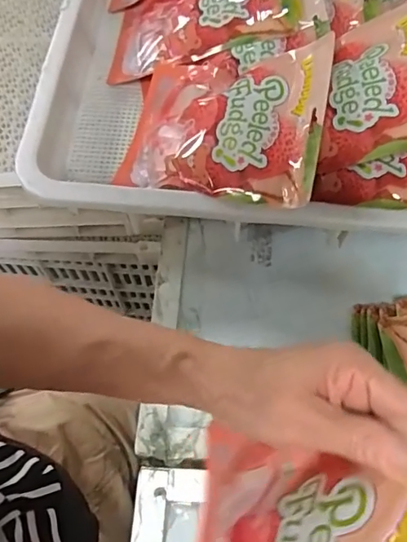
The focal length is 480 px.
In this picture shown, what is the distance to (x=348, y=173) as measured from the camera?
1.412 ft

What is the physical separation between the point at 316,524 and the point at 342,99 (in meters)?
0.344

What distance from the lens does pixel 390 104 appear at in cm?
40.0

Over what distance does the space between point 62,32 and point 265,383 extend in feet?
1.595

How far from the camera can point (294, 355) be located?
0.241 m

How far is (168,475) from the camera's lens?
15.74 inches

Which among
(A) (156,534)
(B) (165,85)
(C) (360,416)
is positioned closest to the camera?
(C) (360,416)

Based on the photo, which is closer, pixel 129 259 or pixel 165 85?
pixel 165 85

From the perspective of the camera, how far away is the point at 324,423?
22.2 cm

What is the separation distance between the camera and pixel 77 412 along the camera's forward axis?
529 mm

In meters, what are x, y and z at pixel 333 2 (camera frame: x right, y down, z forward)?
(0.139, -0.287, 0.514)

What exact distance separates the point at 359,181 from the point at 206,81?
0.627 ft

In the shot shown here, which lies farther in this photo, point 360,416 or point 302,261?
point 302,261

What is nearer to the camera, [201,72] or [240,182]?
[240,182]

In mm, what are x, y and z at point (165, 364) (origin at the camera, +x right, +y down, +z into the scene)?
(-21, 53, 269)

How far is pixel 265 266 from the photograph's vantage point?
1.605ft

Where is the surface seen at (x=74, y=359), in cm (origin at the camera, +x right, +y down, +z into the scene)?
(-7.7, 5.3, 29.0)

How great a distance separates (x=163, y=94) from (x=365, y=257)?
10.89 inches

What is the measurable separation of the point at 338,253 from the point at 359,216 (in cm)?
5.7

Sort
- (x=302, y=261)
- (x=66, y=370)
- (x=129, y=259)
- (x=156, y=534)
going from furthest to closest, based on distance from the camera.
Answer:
1. (x=129, y=259)
2. (x=302, y=261)
3. (x=156, y=534)
4. (x=66, y=370)

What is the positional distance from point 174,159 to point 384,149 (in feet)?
0.624

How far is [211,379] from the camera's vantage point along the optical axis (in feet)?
0.831

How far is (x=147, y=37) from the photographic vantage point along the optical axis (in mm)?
570
